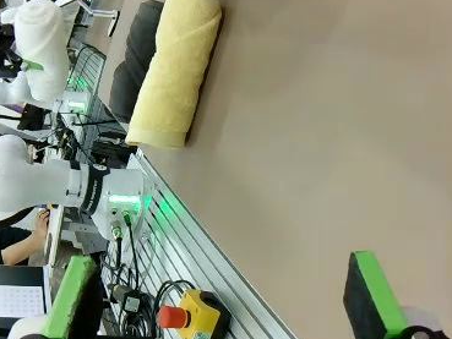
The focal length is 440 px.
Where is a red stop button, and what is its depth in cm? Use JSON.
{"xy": [175, 315], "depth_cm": 66.7}
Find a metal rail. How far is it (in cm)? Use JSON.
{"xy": [194, 278], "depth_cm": 81.6}
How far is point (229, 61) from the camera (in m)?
0.545
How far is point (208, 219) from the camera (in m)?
0.509
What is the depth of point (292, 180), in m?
0.393
